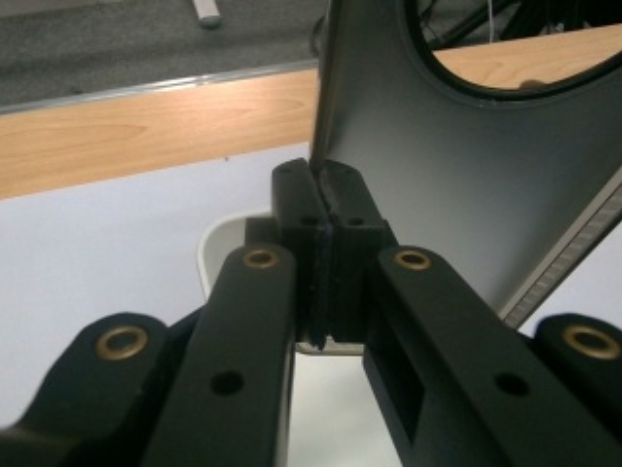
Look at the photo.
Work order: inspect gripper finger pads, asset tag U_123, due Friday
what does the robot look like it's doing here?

It seems to be gripping or moving the edge of a grey panel with a round opening, over a white container.

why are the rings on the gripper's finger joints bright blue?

They aren't blue, they're a brass or gold colour.

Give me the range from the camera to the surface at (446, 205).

15.0 centimeters

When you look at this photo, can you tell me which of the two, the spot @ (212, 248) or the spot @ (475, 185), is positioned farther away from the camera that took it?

the spot @ (212, 248)

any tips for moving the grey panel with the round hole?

Hold it firmly by its edge and move it slowly so it doesn't tip or knock the white container.

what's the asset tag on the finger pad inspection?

U_123

